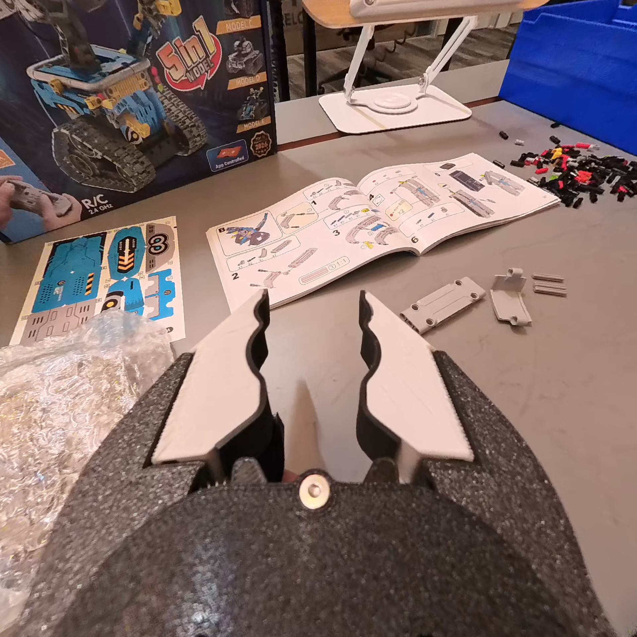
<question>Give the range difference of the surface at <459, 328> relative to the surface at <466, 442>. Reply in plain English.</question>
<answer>From the viewpoint, the surface at <459, 328> is farther than the surface at <466, 442> by approximately 14.4 centimeters.</answer>
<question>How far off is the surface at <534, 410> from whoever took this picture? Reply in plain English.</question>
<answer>The estimated depth of the surface at <534, 410> from the camera is 17.2 centimeters.</answer>
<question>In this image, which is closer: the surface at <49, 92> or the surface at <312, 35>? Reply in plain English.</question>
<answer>Looking at the surface at <49, 92> and the surface at <312, 35>, what sits nearer the lens is the surface at <49, 92>.</answer>
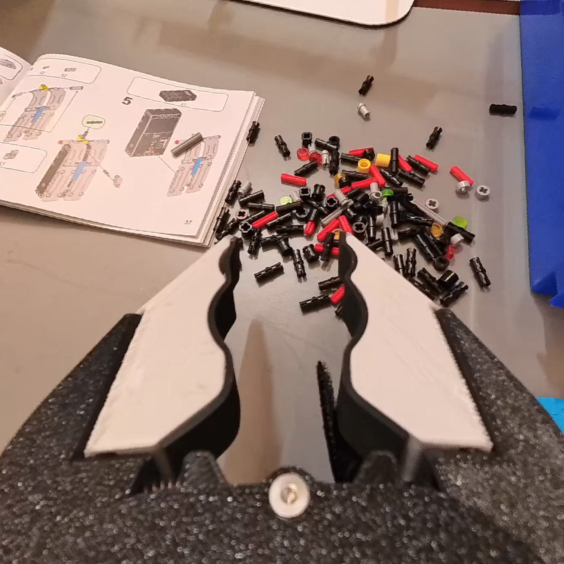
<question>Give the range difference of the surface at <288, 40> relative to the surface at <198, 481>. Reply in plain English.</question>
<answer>From the viewpoint, the surface at <288, 40> is farther than the surface at <198, 481> by approximately 21.8 centimeters.</answer>
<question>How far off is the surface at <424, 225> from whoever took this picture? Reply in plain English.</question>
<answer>The estimated depth of the surface at <424, 225> from the camera is 19.3 centimeters.</answer>
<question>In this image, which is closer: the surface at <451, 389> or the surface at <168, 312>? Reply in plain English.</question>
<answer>Looking at the surface at <451, 389> and the surface at <168, 312>, what sits nearer the lens is the surface at <451, 389>.</answer>
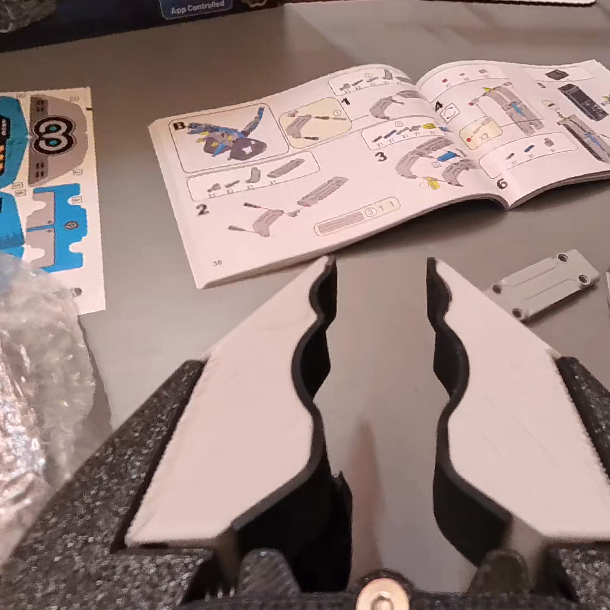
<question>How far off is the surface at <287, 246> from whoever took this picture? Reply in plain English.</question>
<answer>The estimated depth of the surface at <287, 246> from the camera is 24.0 centimeters.</answer>
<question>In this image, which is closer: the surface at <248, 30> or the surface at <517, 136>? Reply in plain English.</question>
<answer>Looking at the surface at <248, 30> and the surface at <517, 136>, what sits nearer the lens is the surface at <517, 136>.</answer>
